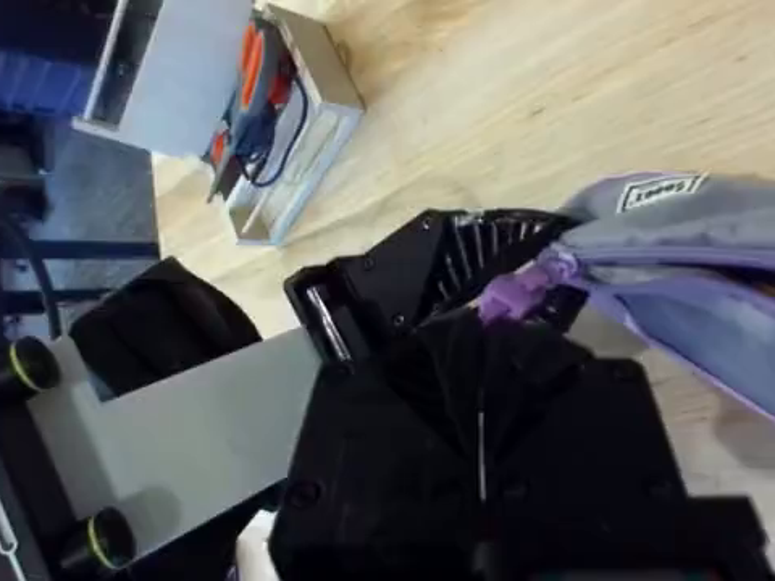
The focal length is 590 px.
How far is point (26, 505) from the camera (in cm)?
18.0
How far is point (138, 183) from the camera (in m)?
3.487
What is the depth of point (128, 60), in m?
0.492
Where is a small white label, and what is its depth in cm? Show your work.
Location: (641, 192)
Opposite edges: (621, 199), (706, 175)
Size in pixels = sqrt((706 - 621)**2 + (199 - 175)**2) = 88 px
Physical size ~ 3.5 cm
Distance = focal length * physical size / size in pixels = 590 * 3.5 / 88 = 23.5 cm
